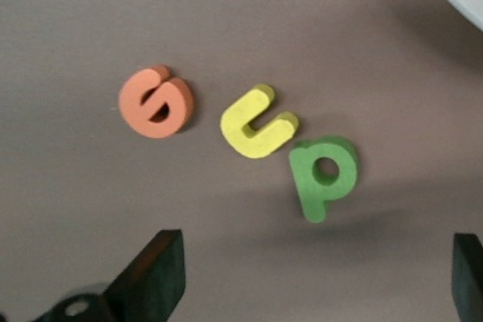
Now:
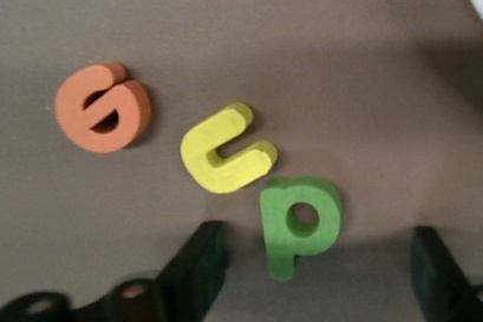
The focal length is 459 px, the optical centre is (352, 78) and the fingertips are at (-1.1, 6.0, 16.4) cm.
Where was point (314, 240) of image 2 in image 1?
[337, 186]
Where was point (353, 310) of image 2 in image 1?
[379, 241]
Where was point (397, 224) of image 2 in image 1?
[405, 166]
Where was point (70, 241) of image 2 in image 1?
[146, 212]
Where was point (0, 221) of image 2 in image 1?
[90, 202]
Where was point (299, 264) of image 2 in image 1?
[329, 207]
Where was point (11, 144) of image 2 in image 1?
[89, 141]
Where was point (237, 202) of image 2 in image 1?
[272, 163]
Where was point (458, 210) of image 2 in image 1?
[455, 148]
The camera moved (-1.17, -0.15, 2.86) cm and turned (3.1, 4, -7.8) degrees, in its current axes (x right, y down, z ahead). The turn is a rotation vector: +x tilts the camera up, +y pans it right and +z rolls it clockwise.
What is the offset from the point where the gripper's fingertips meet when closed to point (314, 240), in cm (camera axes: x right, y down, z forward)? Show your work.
Same point in image 1: (337, 186)
Lens distortion: small
Corrected for the turn = (337, 186) rotated by (-3.1, -4, 7.8) degrees = (288, 208)
Parallax in y = 208 - 240 = -32 px
Pixels from centre = 208 - 78 = 130 px
Depth = (focal length · move down - pixels from centre · move ahead) / parallax = (459 · (-0.15) - 130 · 2.86) / (-32) = (-68.85 - 371.8) / (-32) = -440.65 / (-32) = 13.8 cm
Right of the camera = (x - centre x) · depth / focal length = (314 - 352) · 13.8 / 459 = -1.1 cm
Down from the camera = (y - centre y) · depth / focal length = (240 - 78) · 13.8 / 459 = 4.9 cm
Offset = (right, down, depth) - fingertips = (-1.1, 4.9, 13.8) - (-1.1, 6.0, 16.4) = (0.0, -1.1, -2.6) cm
Between the fingers? maybe
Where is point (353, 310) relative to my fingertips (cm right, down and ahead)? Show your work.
Same point in image 1: (379, 241)
Lens distortion: small
Corrected for the turn = (379, 241) rotated by (-3.1, -4, 7.8) degrees = (323, 270)
Parallax in y = 270 - 310 = -40 px
Pixels from centre = 270 - 78 = 192 px
Depth = (focal length · move down - pixels from centre · move ahead) / parallax = (459 · (-0.15) - 192 · 2.86) / (-40) = (-68.85 - 549.12) / (-40) = -617.97 / (-40) = 15.4 cm
Right of the camera = (x - centre x) · depth / focal length = (353 - 352) · 15.4 / 459 = 0.0 cm
Down from the camera = (y - centre y) · depth / focal length = (310 - 78) · 15.4 / 459 = 7.8 cm
Offset = (right, down, depth) - fingertips = (0.0, 7.8, 15.4) - (-1.1, 6.0, 16.4) = (1.1, 1.8, -1.0) cm
Between the fingers? maybe
